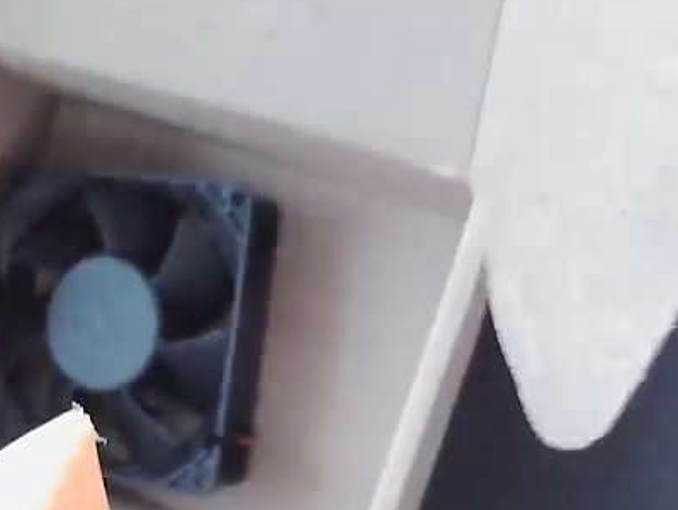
In this photo, of the fan @ (126, 327) and point (663, 221), the more distant one is the fan @ (126, 327).
As the crow flies, the fan @ (126, 327) to point (486, 383) is 114 millimeters.
The extra depth of point (72, 386) over point (539, 36) is 135 millimeters.
Point (486, 383) has a depth from the camera of 291 millimeters.
